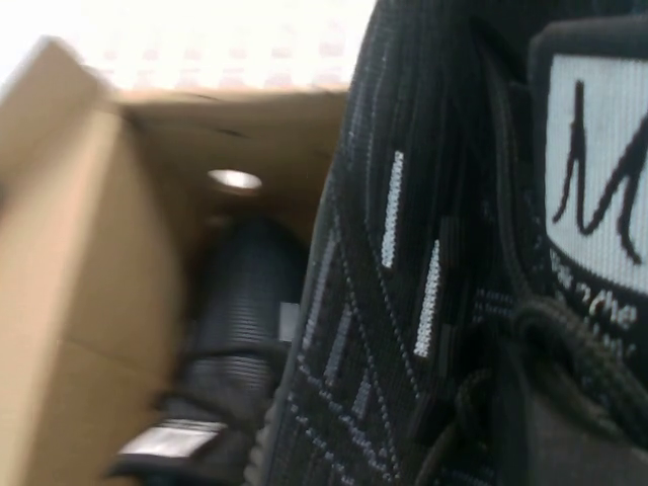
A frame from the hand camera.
farther from viewpoint the spot at pixel (310, 43) vs the spot at pixel (86, 213): The spot at pixel (310, 43)
the box wall near (75, 295) depth (from camera): 309 mm
greater camera distance (the spot at pixel (51, 466), the spot at pixel (503, 338)): The spot at pixel (51, 466)
measured depth of the spot at pixel (247, 49): 506 mm
range to the spot at pixel (461, 181): 129 mm
measured depth of the spot at pixel (420, 282): 127 mm
